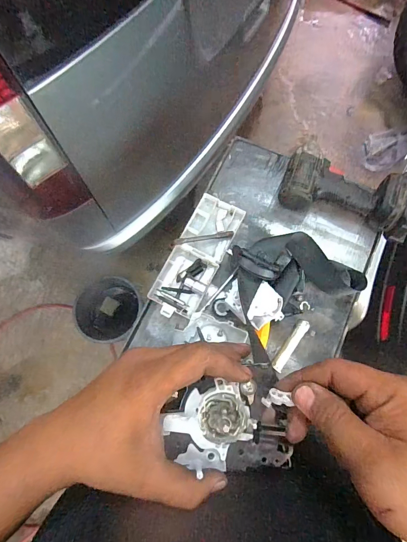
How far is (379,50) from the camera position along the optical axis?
6.228 feet

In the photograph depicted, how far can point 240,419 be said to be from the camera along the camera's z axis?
0.829ft

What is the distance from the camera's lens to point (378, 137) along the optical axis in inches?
65.82

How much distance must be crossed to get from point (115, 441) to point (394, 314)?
1.03 m

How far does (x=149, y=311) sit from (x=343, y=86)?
1.94 meters

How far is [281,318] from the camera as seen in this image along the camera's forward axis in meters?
0.53

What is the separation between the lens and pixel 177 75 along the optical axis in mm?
1138

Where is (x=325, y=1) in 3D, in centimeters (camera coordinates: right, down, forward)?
(82.4, -181.9, 216.8)

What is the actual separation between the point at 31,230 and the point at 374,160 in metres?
1.74

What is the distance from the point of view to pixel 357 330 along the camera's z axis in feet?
3.68

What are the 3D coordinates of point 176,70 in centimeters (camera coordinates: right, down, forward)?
(-9.4, -70.4, 112.7)

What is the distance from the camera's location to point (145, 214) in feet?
3.86

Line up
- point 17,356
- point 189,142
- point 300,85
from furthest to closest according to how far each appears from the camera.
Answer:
point 300,85 → point 17,356 → point 189,142

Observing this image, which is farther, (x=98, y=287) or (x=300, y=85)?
(x=300, y=85)

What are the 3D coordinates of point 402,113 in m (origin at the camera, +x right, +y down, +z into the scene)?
(1.045, -0.828, 1.692)

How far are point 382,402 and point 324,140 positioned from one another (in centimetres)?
176.2

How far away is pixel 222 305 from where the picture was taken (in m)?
0.56

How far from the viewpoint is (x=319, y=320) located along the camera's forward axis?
54.8 centimetres

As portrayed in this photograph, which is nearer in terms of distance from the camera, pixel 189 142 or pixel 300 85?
pixel 189 142

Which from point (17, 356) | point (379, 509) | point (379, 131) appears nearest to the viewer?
point (379, 509)

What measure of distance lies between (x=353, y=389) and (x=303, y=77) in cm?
214.7

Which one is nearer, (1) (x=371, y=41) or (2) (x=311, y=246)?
(2) (x=311, y=246)

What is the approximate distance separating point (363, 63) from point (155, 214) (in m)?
1.67
